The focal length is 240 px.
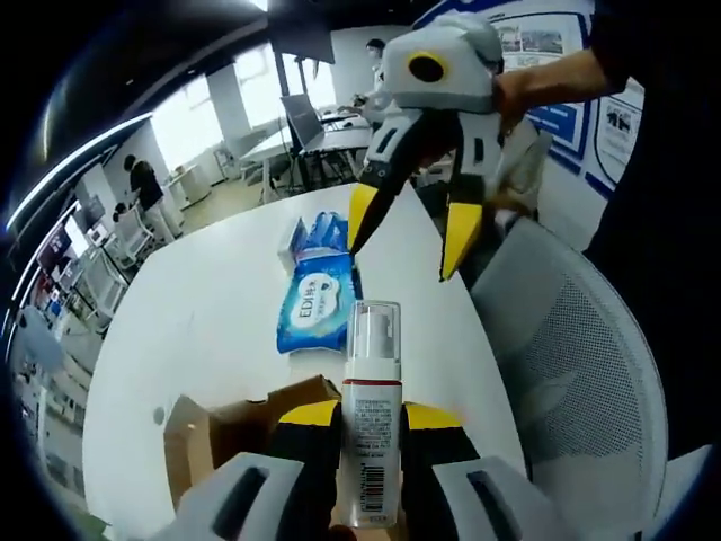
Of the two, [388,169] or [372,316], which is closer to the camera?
[372,316]

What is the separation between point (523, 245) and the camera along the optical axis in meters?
0.271

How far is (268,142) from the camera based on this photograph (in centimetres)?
183.7

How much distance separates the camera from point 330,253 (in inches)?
16.55

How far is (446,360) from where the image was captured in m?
0.302

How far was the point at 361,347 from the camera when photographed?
0.109 m

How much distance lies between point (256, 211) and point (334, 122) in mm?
1104

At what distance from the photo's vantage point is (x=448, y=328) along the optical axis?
1.091 ft

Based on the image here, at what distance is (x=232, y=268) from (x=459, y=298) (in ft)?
1.667

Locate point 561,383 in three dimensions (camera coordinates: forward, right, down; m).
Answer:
(0.198, 0.224, 0.107)

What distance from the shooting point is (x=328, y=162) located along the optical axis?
199.6 centimetres

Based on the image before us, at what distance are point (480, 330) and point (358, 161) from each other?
1722 millimetres

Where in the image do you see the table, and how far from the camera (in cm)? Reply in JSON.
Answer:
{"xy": [203, 327], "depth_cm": 40.3}

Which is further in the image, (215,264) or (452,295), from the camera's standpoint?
(215,264)

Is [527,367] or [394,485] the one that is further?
[527,367]

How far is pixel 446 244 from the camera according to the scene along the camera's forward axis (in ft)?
0.429

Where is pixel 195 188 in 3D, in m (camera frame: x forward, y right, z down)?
(2.990, -3.058, -1.810)

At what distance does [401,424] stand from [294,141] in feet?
3.301
